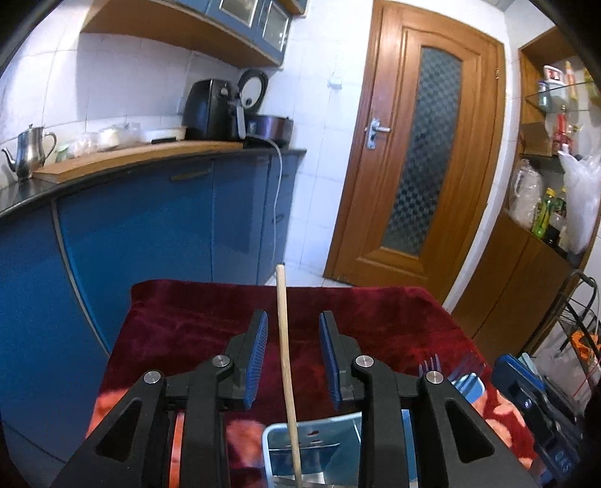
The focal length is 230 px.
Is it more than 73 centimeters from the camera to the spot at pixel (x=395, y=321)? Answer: no
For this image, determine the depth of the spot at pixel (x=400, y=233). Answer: 126.4 centimeters
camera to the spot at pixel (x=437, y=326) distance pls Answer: 35.5 centimeters
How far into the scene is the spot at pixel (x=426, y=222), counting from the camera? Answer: 117.9 centimeters
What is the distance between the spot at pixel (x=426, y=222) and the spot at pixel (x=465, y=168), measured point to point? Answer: 40.6 centimeters
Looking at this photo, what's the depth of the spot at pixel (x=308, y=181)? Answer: 132.8 centimeters
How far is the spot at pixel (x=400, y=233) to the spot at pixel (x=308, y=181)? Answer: 62.9 centimeters
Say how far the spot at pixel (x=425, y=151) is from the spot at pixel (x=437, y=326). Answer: 105.6 centimeters
